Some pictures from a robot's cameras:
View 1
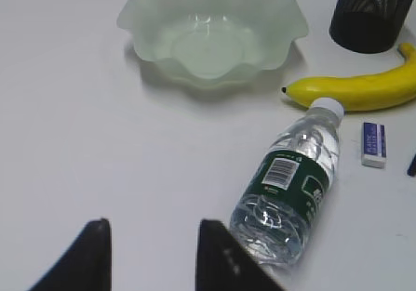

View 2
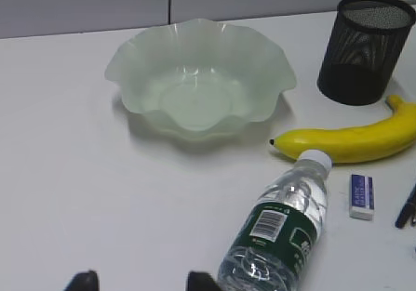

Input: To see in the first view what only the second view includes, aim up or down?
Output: up
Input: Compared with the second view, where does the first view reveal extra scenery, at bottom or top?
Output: bottom
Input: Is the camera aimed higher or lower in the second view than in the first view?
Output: higher
